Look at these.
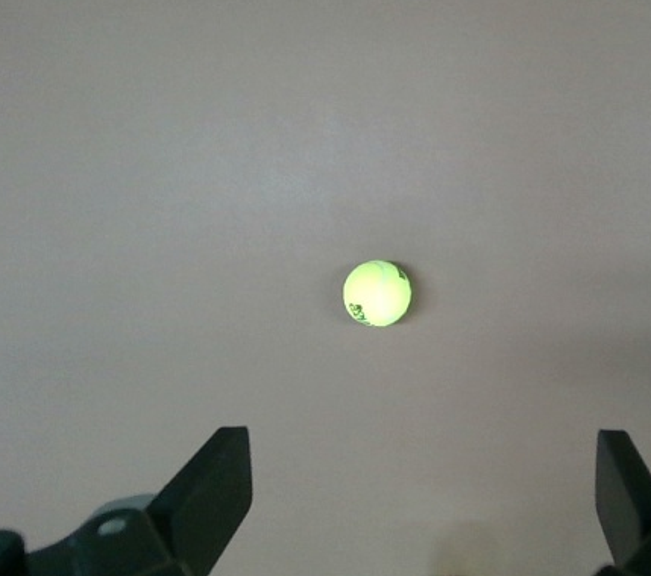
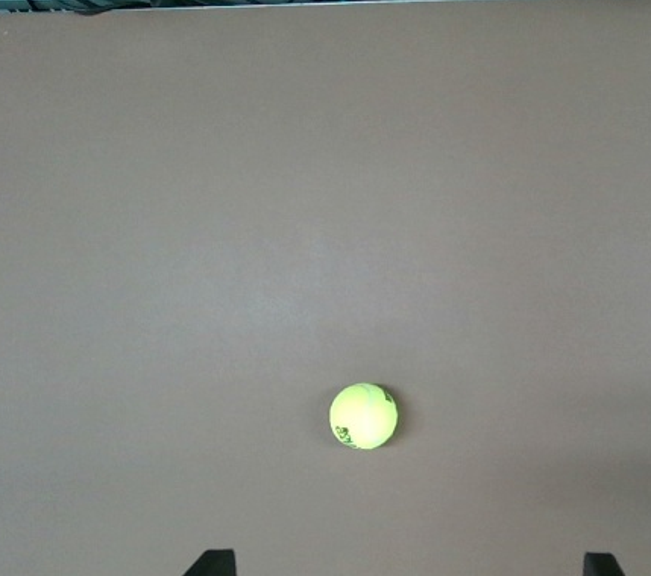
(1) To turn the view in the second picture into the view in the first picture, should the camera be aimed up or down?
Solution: down
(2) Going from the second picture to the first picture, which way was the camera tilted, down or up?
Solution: down
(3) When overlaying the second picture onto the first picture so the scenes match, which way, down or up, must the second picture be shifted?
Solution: up
